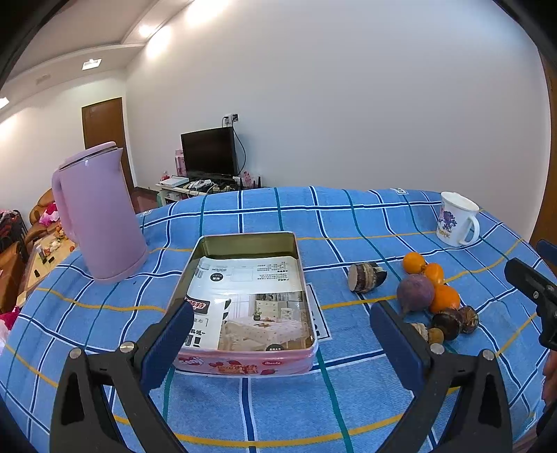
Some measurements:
Comparing the point at <176, 260> with the open pink tin @ <244, 300>, the nearer to the camera is the open pink tin @ <244, 300>.
The scene depth at the point at <396, 152> is one hundred twelve centimetres.
From where the picture was taken, the lilac kettle @ <99, 213> is about twenty-five centimetres away.
Along the camera's viewing axis, the point at <247, 92> is one hundred forty-seven centimetres out.
